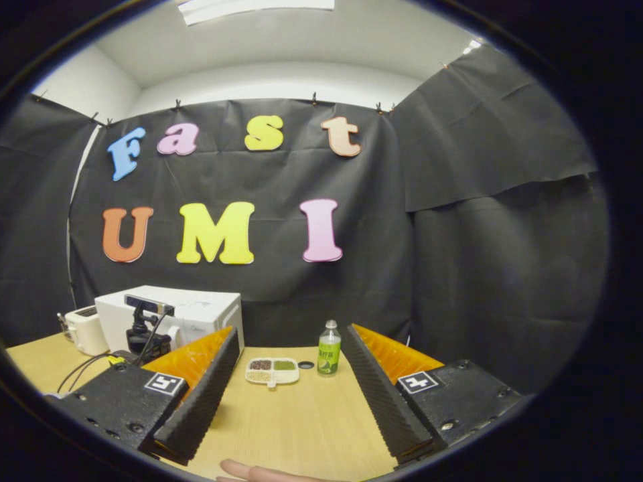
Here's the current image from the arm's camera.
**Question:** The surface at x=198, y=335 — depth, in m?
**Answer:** 0.393 metres

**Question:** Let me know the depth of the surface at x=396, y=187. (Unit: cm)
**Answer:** 96.5 centimetres

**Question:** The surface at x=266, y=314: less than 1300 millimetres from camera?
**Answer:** Yes

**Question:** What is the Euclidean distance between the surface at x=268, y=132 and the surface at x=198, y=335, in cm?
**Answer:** 103.2 centimetres

